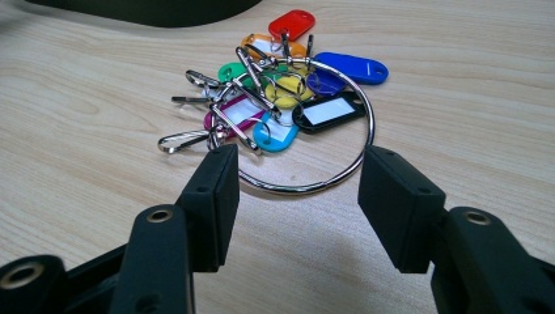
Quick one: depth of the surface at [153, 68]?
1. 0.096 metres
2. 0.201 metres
2.
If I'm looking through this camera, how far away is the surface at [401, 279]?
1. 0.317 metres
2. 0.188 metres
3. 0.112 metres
3.
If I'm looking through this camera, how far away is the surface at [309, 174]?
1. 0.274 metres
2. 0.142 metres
2.
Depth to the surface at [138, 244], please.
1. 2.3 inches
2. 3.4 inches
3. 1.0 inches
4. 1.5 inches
1.
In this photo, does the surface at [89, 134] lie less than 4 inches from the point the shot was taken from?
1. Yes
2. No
2.
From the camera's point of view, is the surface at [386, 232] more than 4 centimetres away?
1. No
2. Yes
2.
